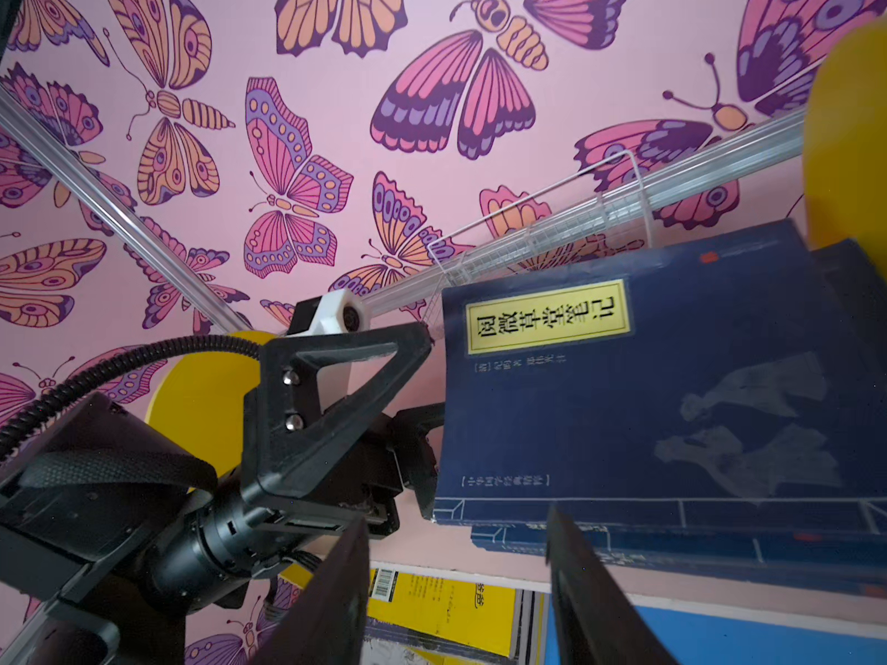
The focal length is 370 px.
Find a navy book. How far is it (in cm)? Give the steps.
Location: (672, 389)
Edges: (710, 532), (716, 237)
Span in the image = sqrt((716 - 710)^2 + (532 - 237)^2) = 295 px
Physical span: about 12.3 cm
Depth = focal length * physical span / span in the image = 370 * 12.3 / 295 = 15.4 cm
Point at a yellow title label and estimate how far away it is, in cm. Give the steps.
Location: (579, 312)
Edges: (468, 330), (627, 305)
Span in the image = sqrt((627 - 468)^2 + (330 - 305)^2) = 161 px
Physical span: about 8.5 cm
Depth = focal length * physical span / span in the image = 370 * 8.5 / 161 = 19.5 cm
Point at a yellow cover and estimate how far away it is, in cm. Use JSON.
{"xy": [464, 613], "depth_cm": 38.9}
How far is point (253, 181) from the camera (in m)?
0.569
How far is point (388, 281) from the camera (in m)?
0.624
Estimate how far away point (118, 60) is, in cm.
49.8
